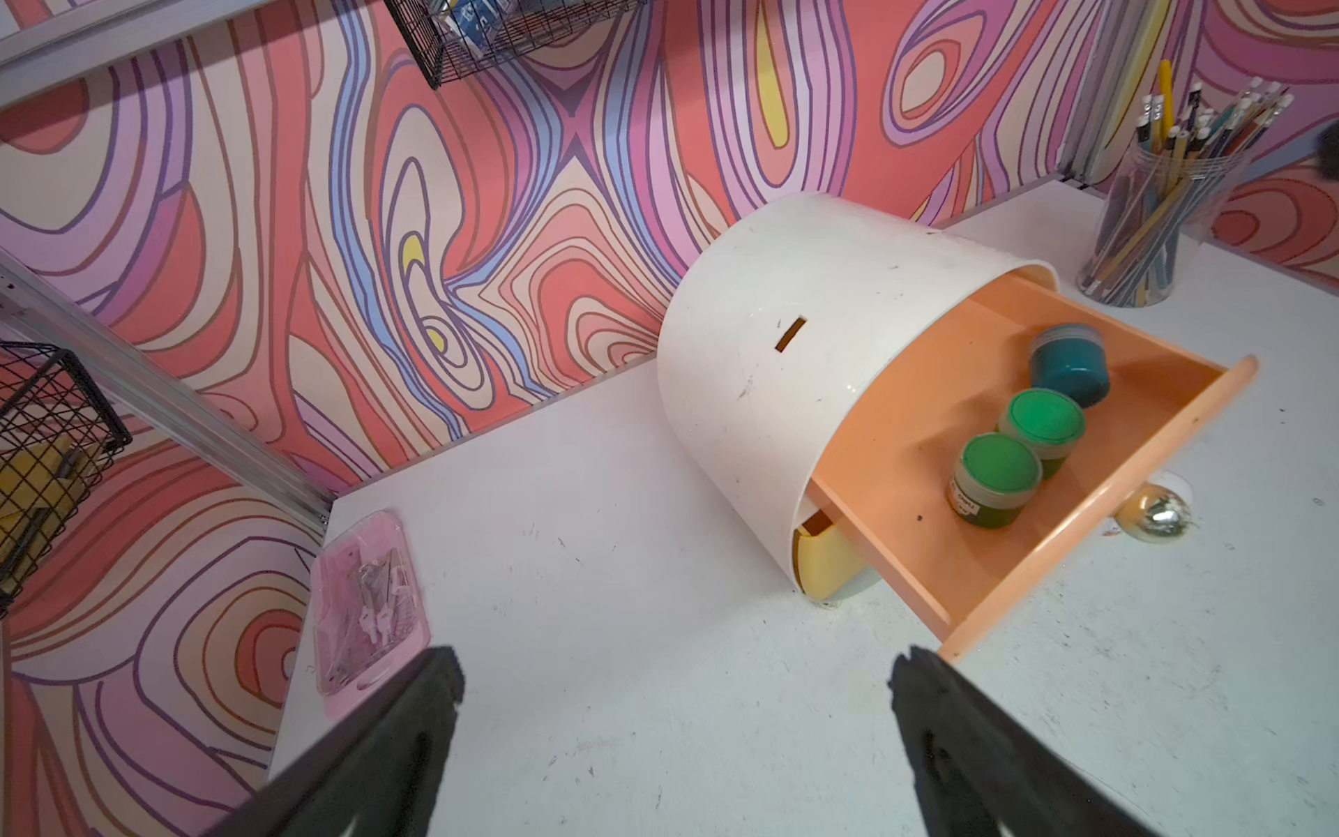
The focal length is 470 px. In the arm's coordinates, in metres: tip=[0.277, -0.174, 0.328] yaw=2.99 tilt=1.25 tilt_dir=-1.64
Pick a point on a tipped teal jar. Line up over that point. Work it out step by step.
Tipped teal jar: at (1072, 367)
Going straight down, the gripper lands at: (783, 830)
Gap right in the image: about 0.198 m
Gap up in the image: about 0.165 m
Image right, in the arm's axes = (cos(yaw), sin(yaw)) = (cos(2.99), sin(2.99)) = (-0.989, 0.151)
Image up, in the arm's axes = (-sin(yaw), cos(yaw)) = (-0.151, -0.989)
Move = gap right * image right + gap up * image up = 0.198 * (-0.989, 0.151) + 0.165 * (-0.151, -0.989) = (-0.221, -0.133) m
Target = tip + move = (0.277, -0.174) + (-0.221, -0.133) = (0.056, -0.307) m
Distance to move = sqrt((-0.221)^2 + (-0.133)^2) = 0.258 m
Lined up to begin with (within 0.02 m)? 0.258 >= 0.02, so no
